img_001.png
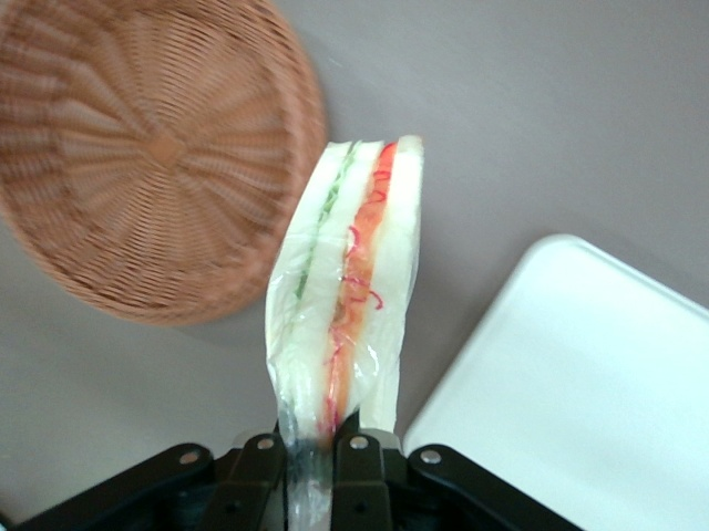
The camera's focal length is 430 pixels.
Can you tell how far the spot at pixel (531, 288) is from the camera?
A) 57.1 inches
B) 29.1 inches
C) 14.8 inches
C)
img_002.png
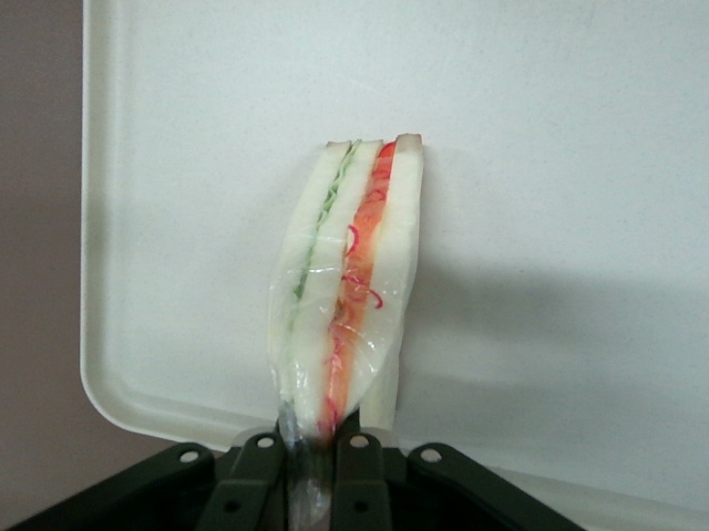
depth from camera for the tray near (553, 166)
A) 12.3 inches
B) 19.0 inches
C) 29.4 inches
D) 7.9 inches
D)
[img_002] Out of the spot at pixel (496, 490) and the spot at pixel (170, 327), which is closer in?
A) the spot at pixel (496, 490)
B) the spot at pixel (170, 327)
A)
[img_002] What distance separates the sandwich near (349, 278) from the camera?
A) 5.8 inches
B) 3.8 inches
A)
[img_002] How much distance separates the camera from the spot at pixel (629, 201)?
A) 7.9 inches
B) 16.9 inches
A)
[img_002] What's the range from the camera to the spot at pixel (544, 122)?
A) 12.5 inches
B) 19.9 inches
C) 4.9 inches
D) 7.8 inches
D)
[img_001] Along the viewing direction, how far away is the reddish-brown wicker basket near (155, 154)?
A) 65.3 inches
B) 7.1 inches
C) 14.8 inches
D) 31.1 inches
C)
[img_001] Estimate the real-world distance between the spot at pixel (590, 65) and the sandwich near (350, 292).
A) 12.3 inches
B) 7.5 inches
A)
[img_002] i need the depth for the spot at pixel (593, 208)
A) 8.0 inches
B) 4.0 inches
A)
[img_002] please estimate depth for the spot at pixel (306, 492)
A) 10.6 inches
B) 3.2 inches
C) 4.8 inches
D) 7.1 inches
C)
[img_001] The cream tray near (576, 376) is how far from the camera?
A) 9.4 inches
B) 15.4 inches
B)
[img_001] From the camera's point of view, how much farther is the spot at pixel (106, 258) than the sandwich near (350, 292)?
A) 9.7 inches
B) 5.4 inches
A)
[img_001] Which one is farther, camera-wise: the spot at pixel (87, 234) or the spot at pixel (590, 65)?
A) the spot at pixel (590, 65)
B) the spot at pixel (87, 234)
B)
